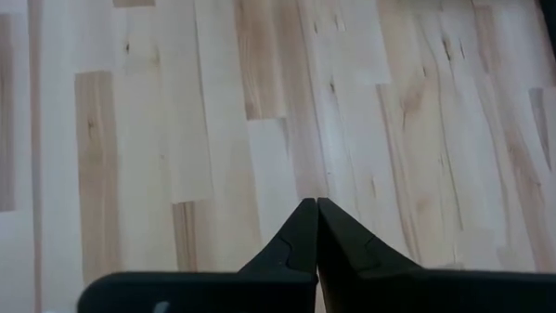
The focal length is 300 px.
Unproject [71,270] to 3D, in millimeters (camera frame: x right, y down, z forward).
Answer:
(-210, 116, 303)

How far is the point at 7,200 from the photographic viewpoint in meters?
0.313

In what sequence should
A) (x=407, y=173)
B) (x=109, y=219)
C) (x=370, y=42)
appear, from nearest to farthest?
(x=109, y=219) → (x=407, y=173) → (x=370, y=42)

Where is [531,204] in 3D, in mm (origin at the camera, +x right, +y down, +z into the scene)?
(304, 58, 345)

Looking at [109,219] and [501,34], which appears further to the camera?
[501,34]

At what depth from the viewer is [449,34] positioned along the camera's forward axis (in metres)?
0.384

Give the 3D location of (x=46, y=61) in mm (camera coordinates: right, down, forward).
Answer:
(-265, -109, 346)

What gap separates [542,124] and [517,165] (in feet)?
0.225

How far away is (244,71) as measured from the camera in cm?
35.7

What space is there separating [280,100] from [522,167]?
0.306 m

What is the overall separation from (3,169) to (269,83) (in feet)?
0.988

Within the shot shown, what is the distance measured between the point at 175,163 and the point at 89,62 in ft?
0.522

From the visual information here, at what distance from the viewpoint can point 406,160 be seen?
1.136ft

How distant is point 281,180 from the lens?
333 mm

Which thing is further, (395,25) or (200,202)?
(395,25)

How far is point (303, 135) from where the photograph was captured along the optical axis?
0.345 m

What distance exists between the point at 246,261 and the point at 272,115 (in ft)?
0.538

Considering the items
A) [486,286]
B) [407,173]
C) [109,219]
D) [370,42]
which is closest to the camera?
[486,286]

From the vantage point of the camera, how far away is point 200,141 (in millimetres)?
337

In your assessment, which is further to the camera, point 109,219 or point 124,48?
point 124,48

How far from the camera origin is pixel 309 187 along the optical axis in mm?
333

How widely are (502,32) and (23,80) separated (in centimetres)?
59.7

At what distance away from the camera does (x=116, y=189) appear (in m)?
0.322
